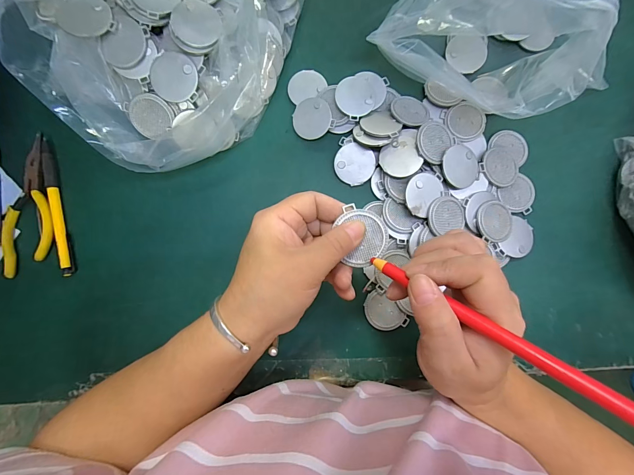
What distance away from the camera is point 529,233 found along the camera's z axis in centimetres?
30.8

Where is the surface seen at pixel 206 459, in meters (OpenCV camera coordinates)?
(-0.058, 0.118, 0.164)

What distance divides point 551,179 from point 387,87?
0.625 ft

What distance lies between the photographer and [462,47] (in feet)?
1.058

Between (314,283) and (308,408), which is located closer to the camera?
(314,283)

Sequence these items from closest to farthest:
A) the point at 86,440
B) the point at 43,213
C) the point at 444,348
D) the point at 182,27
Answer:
the point at 444,348
the point at 86,440
the point at 182,27
the point at 43,213

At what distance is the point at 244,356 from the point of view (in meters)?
0.204

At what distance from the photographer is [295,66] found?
324 millimetres

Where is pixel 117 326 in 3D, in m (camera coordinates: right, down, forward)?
(-0.197, 0.088, 0.304)

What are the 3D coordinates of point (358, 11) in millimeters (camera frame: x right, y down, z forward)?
(45, -244, 333)

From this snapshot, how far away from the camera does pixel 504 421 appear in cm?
20.6

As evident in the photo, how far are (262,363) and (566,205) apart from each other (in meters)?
0.344

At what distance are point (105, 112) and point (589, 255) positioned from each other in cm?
48.7

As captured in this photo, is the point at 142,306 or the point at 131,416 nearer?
the point at 131,416

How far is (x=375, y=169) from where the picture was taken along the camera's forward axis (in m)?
0.311

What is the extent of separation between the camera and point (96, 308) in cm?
30.6

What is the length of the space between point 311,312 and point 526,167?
26.4cm

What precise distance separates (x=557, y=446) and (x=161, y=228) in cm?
36.9

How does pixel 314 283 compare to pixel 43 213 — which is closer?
pixel 314 283

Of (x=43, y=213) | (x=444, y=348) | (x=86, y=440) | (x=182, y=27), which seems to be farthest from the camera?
(x=43, y=213)

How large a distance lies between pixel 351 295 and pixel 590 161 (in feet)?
1.005

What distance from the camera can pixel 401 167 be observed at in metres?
0.295

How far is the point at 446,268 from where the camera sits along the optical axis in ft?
0.574
